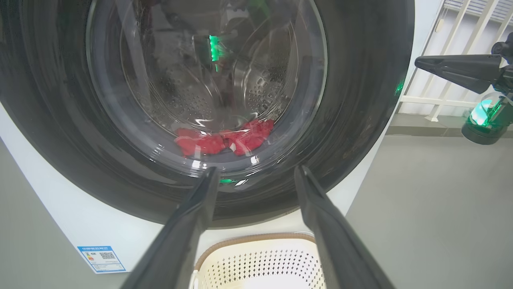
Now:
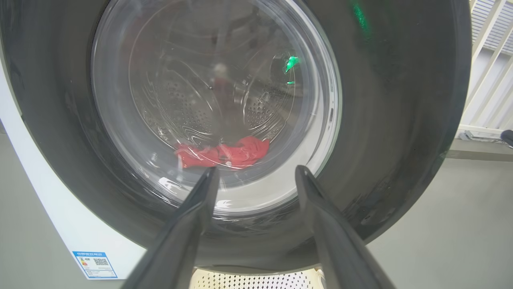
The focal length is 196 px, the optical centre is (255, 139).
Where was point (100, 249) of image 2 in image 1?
[106, 243]
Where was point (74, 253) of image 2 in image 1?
[79, 248]
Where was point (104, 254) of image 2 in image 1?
[110, 248]
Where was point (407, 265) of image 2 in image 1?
[416, 246]
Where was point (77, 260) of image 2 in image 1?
[82, 255]
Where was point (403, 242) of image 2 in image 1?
[412, 223]
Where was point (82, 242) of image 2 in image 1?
[88, 237]
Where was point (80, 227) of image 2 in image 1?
[83, 222]
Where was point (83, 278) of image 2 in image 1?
[91, 273]
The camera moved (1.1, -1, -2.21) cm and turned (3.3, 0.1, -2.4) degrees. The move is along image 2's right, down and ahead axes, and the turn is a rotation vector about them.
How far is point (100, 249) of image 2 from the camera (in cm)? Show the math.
Same point in image 1: (106, 243)
Lens distortion: too large to triangulate
Estimated depth ≈ 38.4 cm
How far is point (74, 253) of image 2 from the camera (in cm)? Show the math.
Same point in image 1: (79, 248)
Lens distortion: too large to triangulate
Estimated depth ≈ 38.0 cm
